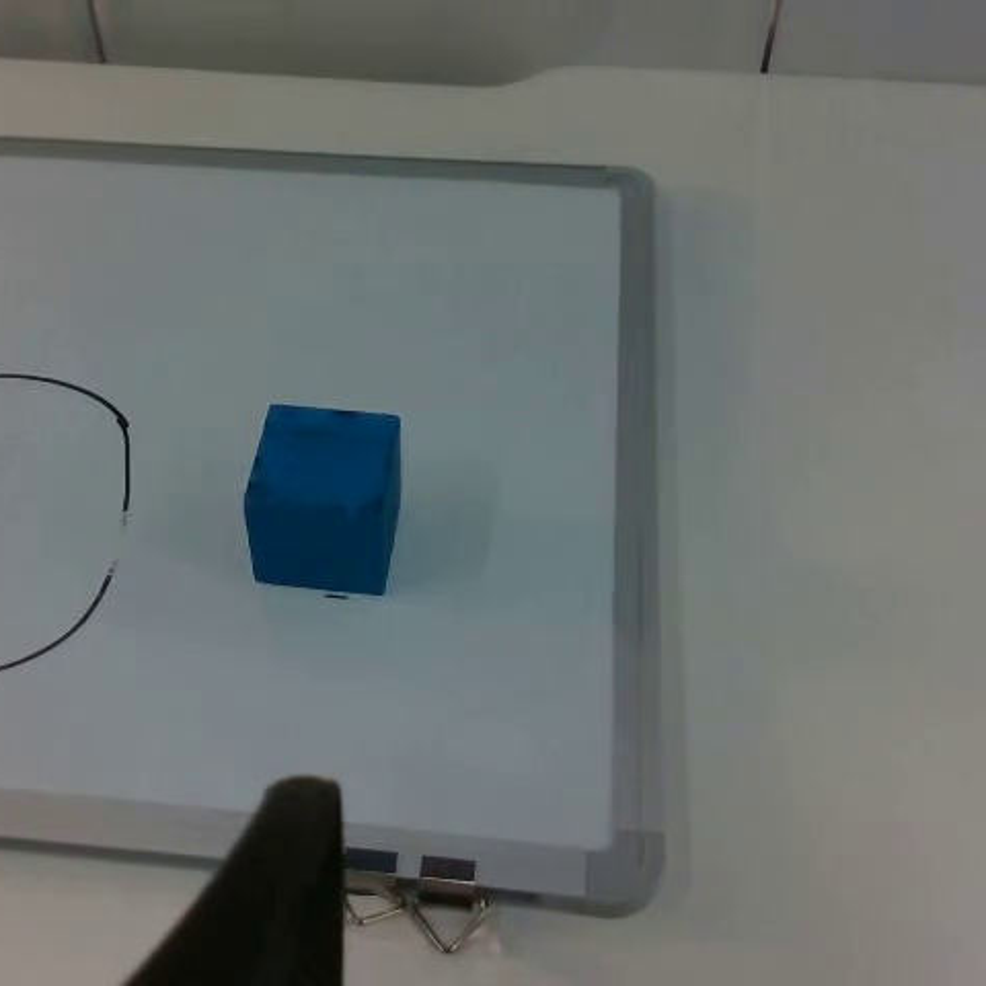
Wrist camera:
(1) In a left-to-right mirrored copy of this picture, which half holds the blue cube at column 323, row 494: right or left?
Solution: right
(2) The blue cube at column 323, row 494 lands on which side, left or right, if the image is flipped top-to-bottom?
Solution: left
